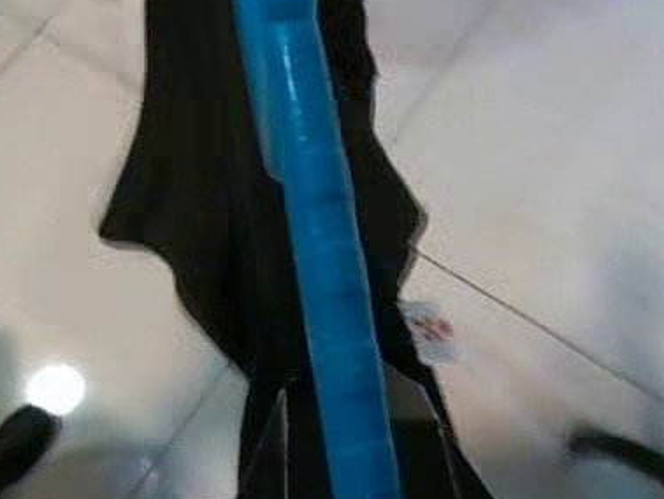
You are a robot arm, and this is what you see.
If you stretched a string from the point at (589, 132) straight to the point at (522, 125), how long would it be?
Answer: approximately 8.0 cm
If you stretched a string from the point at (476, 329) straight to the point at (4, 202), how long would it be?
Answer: approximately 59.0 cm
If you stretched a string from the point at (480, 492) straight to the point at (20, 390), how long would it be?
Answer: approximately 80.1 cm
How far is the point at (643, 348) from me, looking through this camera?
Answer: approximately 77.8 cm
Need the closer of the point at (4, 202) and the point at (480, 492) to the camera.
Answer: the point at (480, 492)
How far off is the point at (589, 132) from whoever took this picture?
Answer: approximately 88.0 cm
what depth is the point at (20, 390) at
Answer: approximately 77.2 cm
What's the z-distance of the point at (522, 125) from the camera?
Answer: approximately 88.1 cm
